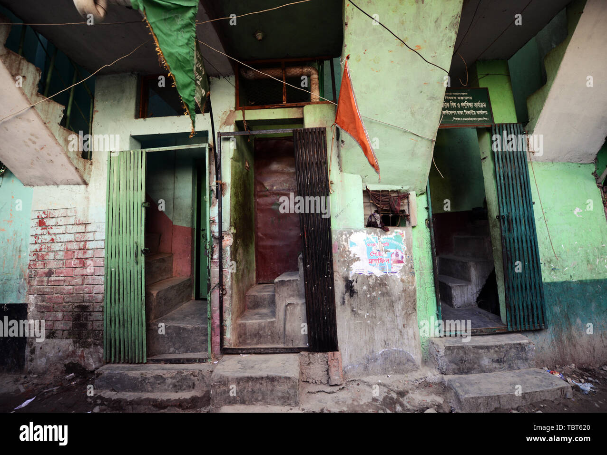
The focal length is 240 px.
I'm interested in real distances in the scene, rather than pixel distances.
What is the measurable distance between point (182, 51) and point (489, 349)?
5519 mm

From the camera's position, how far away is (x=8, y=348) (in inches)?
164

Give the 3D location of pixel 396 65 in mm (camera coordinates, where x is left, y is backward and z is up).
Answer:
(-1211, -3140, 2091)

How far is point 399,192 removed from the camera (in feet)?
12.6

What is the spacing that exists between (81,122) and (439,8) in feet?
20.0

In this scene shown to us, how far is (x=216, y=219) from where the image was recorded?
3859mm

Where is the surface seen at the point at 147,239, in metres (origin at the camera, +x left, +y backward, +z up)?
(3.27, -5.13, -0.26)

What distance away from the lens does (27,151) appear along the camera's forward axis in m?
3.79

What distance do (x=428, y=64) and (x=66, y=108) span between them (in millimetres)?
5847

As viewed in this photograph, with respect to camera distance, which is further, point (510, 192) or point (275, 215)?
point (275, 215)

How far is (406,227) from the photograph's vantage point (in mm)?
3759

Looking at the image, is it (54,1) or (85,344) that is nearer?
(54,1)

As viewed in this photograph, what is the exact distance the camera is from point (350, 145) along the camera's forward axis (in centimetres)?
360

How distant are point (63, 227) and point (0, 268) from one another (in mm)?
1442

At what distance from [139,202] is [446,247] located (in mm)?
6560

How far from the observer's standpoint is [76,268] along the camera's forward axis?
3996 mm

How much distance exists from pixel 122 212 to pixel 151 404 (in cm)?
285

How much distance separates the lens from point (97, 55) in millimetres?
3874

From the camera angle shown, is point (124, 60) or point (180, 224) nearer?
point (124, 60)

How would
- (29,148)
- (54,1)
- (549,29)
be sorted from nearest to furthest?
1. (54,1)
2. (29,148)
3. (549,29)

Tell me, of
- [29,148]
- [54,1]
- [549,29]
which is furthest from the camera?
[549,29]

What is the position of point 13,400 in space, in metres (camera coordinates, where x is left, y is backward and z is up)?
(4.20, -3.55, -2.50)

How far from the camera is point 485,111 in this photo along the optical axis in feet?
14.0
